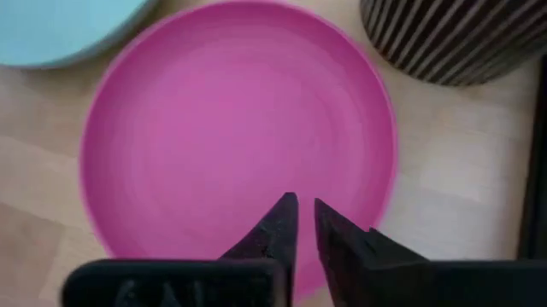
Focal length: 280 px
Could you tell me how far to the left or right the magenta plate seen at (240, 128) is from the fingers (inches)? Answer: Left by 1.3 inches.
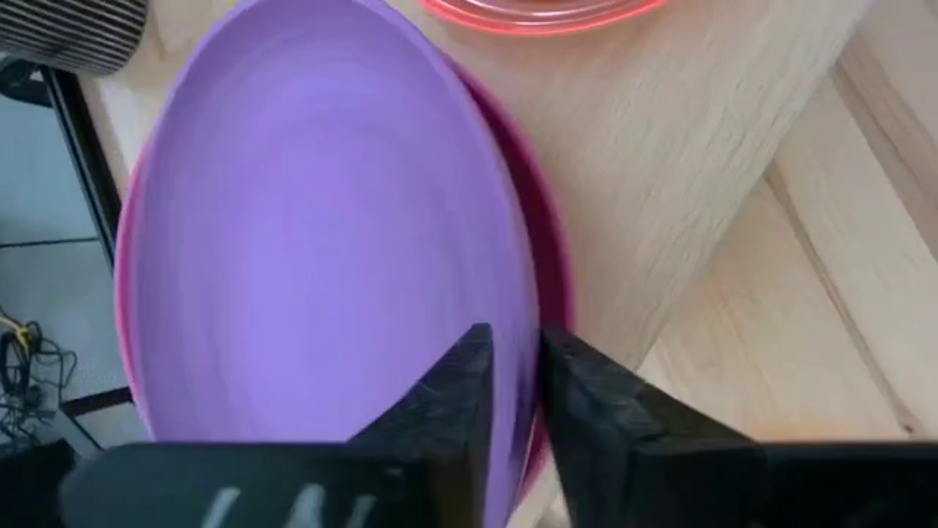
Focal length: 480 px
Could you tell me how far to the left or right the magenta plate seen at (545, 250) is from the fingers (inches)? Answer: Right by 0.5 inches.
